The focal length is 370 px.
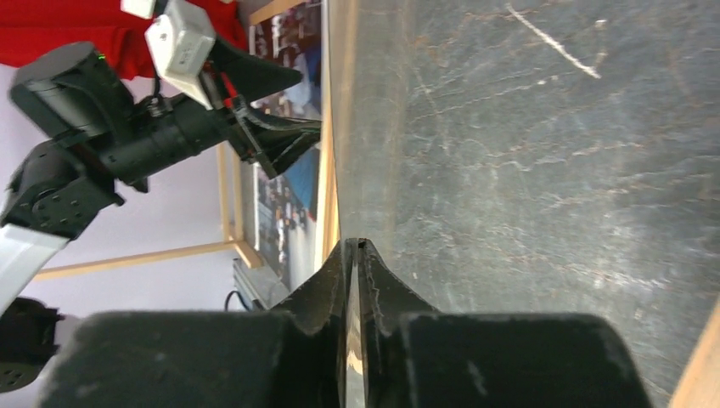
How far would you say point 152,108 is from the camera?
324 mm

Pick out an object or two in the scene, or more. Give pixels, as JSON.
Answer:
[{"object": "thin clear sheet", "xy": [357, 127]}]

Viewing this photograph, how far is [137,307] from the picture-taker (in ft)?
2.840

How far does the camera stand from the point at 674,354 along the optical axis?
0.501 feet

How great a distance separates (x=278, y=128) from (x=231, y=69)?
0.328 ft

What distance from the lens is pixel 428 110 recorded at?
0.265 meters

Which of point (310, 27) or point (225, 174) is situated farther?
point (225, 174)

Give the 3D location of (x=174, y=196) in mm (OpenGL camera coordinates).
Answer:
(-418, 20, -832)

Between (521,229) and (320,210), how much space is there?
0.237 m

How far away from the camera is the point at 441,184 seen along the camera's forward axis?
0.262 meters

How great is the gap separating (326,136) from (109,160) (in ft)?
0.646

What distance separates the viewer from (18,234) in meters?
0.322

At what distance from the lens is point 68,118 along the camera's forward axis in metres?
0.292

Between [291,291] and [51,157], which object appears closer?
[51,157]

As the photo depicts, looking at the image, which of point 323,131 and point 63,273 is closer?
point 323,131

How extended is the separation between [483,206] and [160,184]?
0.782m

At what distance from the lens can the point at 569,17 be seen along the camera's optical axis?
0.175m

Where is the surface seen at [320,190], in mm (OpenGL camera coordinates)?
(-41, 16, -399)
